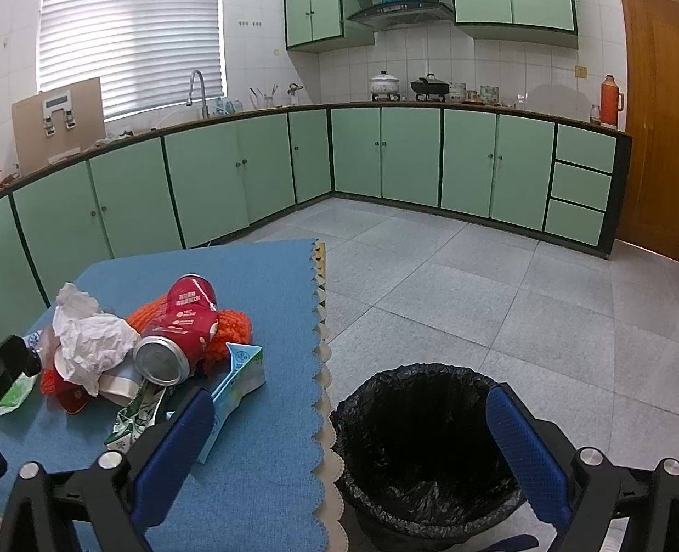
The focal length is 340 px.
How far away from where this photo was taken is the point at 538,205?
5.580 ft

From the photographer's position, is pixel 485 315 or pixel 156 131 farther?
pixel 156 131

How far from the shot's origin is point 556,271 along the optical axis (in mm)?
1444

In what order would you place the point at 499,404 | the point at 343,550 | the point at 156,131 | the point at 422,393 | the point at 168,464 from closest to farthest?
the point at 168,464, the point at 499,404, the point at 343,550, the point at 422,393, the point at 156,131

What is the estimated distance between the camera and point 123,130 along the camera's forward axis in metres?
1.662

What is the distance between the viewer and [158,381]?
0.829 feet

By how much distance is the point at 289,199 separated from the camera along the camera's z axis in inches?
90.92

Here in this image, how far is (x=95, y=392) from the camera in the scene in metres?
0.235

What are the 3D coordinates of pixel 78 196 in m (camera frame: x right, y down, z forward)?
(-1.232, -0.387, 1.202)

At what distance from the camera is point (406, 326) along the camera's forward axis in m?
1.179

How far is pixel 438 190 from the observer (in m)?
2.101

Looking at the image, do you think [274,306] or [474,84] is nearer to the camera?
[274,306]

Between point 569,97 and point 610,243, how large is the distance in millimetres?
1055

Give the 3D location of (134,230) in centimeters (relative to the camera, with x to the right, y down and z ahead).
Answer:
(-105.8, -24.6, 150.0)

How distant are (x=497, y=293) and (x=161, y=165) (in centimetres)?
173.6

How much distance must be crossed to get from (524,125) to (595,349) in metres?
1.282

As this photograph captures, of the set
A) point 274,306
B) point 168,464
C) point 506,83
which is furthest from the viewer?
point 506,83

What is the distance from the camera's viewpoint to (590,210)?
1496 millimetres

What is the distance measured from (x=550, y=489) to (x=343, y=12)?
2.832 m

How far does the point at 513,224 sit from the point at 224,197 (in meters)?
1.749

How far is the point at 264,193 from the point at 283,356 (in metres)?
1.926

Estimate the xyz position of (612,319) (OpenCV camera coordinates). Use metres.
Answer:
(1.156, 0.171, 1.076)

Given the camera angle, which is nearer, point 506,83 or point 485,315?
point 485,315
